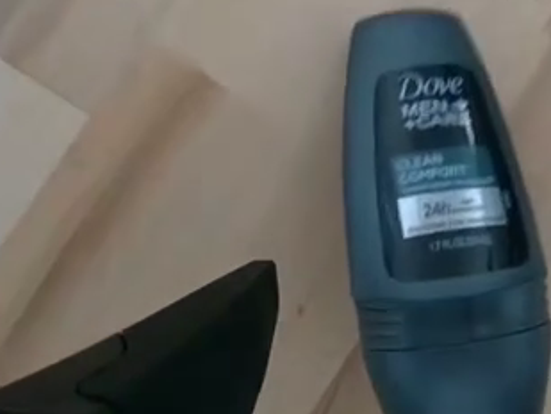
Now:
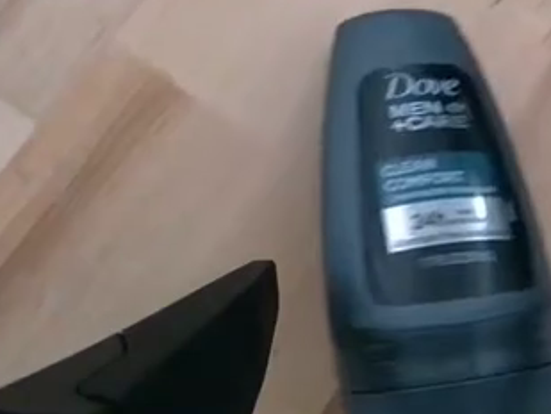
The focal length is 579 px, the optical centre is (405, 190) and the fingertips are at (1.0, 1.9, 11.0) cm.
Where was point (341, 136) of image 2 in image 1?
[360, 131]
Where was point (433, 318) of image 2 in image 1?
[439, 293]
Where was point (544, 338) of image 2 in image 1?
[533, 305]
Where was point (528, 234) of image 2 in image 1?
[522, 217]
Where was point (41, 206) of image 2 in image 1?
[97, 190]
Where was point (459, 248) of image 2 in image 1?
[462, 234]
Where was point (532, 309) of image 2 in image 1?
[523, 282]
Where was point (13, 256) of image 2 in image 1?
[75, 235]
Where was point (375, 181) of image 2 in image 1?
[391, 173]
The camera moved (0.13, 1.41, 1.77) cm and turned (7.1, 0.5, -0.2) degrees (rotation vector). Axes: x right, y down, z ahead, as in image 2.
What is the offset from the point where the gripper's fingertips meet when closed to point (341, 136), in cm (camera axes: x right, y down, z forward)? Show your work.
Same point in image 1: (360, 131)
Lens distortion: small
With the camera's turn undone = (360, 131) rotated by (-7.1, -0.5, 0.2) degrees = (355, 203)
Shift in y = 203 − 136 = 67 px
Pixels from centre = 203 − 190 = 13 px
Depth = (focal length × move down − pixels from centre × move ahead) ÷ shift = (579 × 1.41 − 13 × 1.77) ÷ 67 = (816.39 − 23.01) ÷ 67 = 793.38 ÷ 67 = 11.8 cm
Right of the camera = (x − centre x) × depth ÷ focal length = (341 − 405) × 11.8 ÷ 579 = -1.3 cm
Down from the camera = (y − centre y) × depth ÷ focal length = (136 − 190) × 11.8 ÷ 579 = -1.1 cm
Offset = (right, down, depth) − fingertips = (-1.3, -1.1, 11.8) − (1.0, 1.9, 11.0) = (-2.3, -3.0, 0.8) cm
Between the fingers? no
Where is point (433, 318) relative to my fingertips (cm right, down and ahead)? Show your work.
Same point in image 1: (439, 293)
Lens distortion: small
With the camera's turn undone = (439, 293) rotated by (-7.1, -0.5, 0.2) degrees = (434, 369)
Shift in y = 369 − 318 = 51 px
Pixels from centre = 369 − 190 = 179 px
Depth = (focal length × move down − pixels from centre × move ahead) ÷ shift = (579 × 1.41 − 179 × 1.77) ÷ 51 = (816.39 − 316.83) ÷ 51 = 499.56 ÷ 51 = 9.8 cm
Right of the camera = (x − centre x) × depth ÷ focal length = (433 − 405) × 9.8 ÷ 579 = 0.5 cm
Down from the camera = (y − centre y) × depth ÷ focal length = (318 − 190) × 9.8 ÷ 579 = 2.2 cm
Offset = (right, down, depth) − fingertips = (0.5, 2.2, 9.8) − (1.0, 1.9, 11.0) = (-0.5, 0.3, -1.2) cm
Between the fingers? yes
